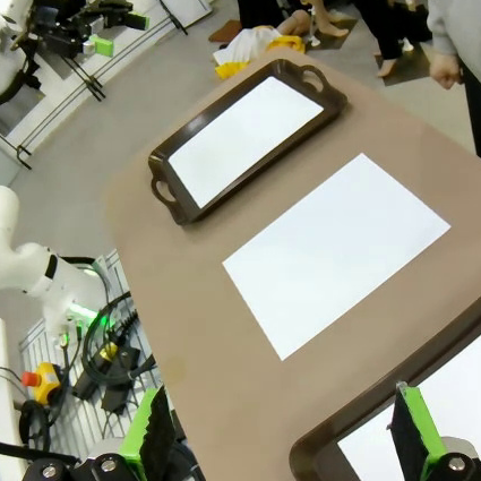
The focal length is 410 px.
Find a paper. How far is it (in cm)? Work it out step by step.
Location: (325, 255)
Opposite edges: (252, 311), (406, 190)
Apparent size = √((406 − 252)² + (311 − 190)²) = 196 px
True size ≈ 29.2 cm
Distance from the camera = focal length × true size / apparent size = 410 × 29.2 / 196 = 61.1 cm
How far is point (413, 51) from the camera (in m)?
1.989
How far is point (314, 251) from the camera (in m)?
0.602
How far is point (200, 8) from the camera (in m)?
3.328
